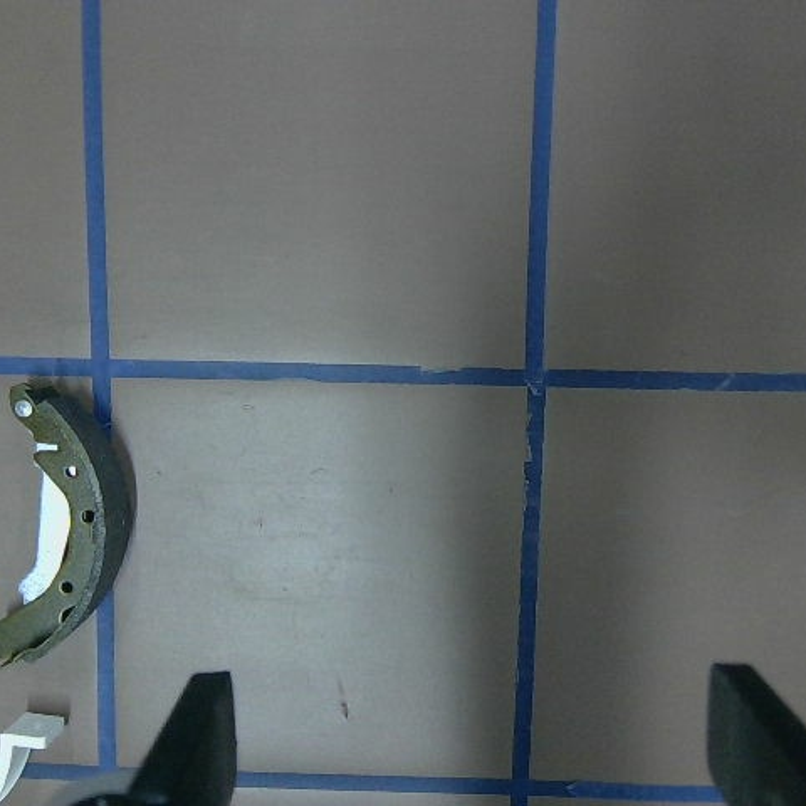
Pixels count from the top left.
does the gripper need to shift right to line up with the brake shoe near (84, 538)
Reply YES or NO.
NO
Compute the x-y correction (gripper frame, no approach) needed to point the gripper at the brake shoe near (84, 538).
185 millimeters left, 41 millimeters down
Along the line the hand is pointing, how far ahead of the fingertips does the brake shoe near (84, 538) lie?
About 254 millimeters
